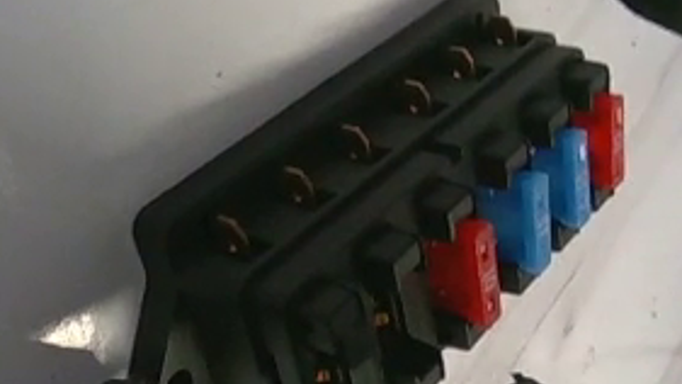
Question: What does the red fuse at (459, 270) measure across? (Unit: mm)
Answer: 11 mm.

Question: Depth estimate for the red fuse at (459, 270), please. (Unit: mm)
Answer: 156 mm.

